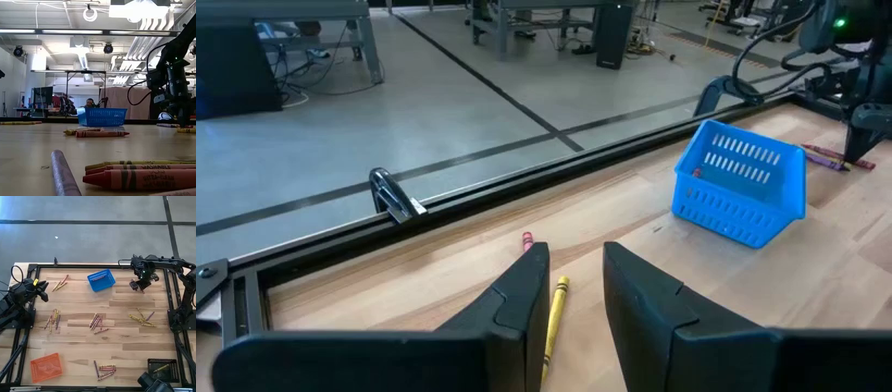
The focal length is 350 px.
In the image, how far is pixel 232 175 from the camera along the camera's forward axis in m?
1.695

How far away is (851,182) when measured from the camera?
46.2cm

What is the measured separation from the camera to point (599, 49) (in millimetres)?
3553

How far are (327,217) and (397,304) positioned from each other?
1529mm

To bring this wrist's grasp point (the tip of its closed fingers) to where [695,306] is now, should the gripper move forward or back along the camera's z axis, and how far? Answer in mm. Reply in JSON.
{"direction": "back", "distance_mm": 44}

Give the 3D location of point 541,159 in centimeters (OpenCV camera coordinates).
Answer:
(-2.3, -23.0, 207.0)

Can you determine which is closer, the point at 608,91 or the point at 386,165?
the point at 386,165

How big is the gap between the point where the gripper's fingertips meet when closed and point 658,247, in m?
0.243

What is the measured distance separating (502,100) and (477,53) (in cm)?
111.7

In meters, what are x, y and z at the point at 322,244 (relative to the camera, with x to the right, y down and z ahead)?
(-0.178, 0.036, 0.278)

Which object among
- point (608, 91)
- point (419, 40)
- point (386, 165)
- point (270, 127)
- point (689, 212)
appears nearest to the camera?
point (689, 212)

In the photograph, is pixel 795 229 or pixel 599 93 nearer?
pixel 795 229

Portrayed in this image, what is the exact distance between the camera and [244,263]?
256mm

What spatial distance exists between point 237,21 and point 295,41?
1.649 feet

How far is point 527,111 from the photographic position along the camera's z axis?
8.425 ft

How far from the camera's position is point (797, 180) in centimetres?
34.8

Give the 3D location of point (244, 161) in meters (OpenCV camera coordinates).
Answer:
(-1.548, -0.190, 1.786)

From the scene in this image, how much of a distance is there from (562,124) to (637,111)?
0.696 meters

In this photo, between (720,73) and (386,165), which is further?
(720,73)

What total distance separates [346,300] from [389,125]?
7.197 feet

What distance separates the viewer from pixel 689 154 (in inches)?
14.28

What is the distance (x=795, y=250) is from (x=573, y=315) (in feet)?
0.792

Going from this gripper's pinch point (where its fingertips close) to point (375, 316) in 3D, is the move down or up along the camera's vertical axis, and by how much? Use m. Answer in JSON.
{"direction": "down", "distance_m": 0.065}

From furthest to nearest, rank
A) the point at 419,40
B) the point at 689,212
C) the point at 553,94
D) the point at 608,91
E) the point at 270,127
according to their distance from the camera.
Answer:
1. the point at 419,40
2. the point at 608,91
3. the point at 553,94
4. the point at 270,127
5. the point at 689,212

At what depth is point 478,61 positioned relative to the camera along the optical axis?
10.948 ft

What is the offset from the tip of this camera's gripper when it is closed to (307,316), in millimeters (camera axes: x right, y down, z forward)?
(-178, 63, 135)

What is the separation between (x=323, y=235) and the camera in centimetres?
28.4
